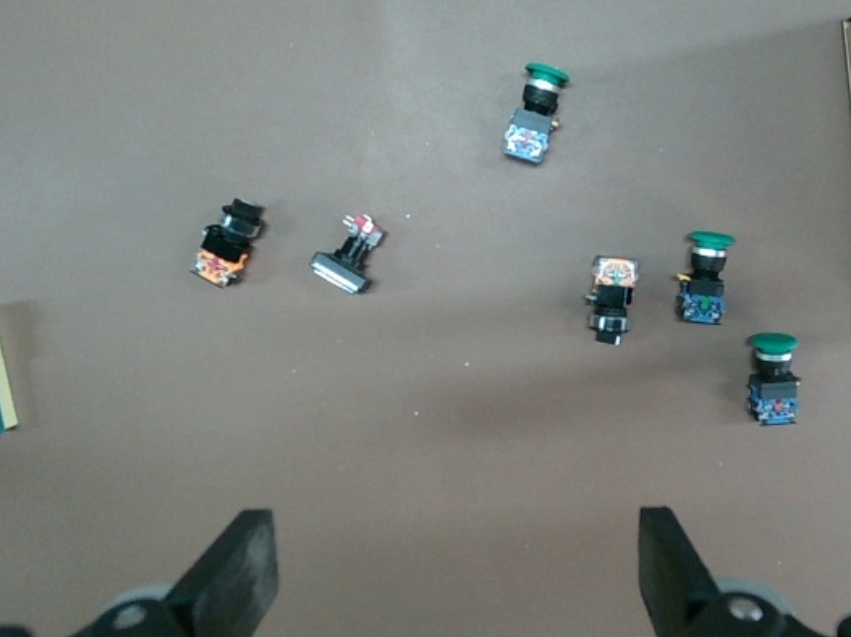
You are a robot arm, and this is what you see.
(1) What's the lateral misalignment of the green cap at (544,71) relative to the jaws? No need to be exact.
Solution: right 5 cm
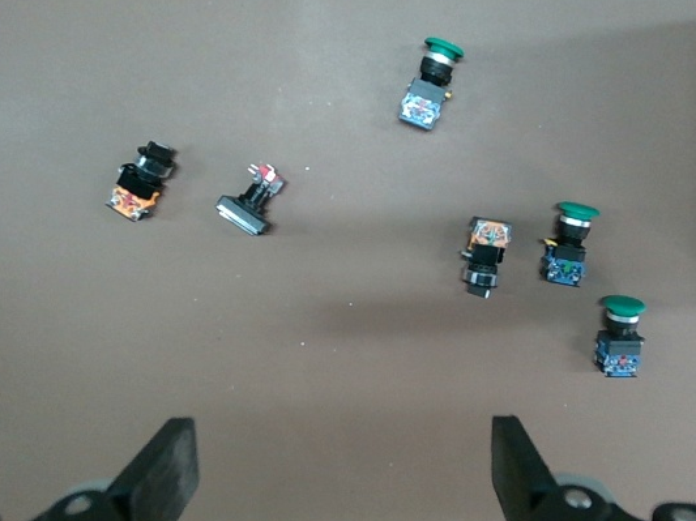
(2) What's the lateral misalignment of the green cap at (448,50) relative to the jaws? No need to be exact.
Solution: right 8 cm
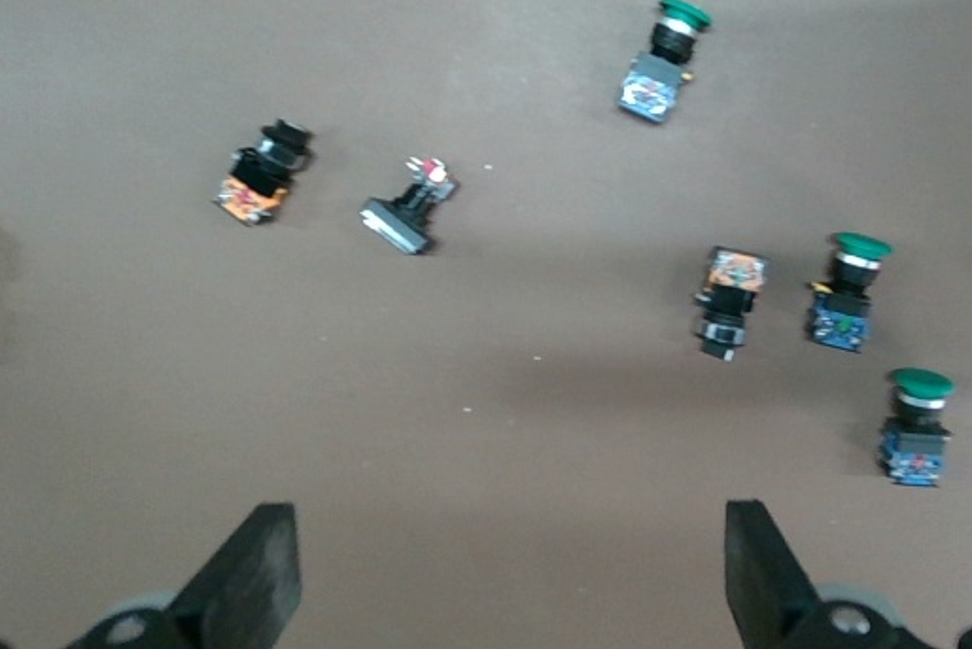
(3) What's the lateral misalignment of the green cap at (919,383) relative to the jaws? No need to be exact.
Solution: right 27 cm
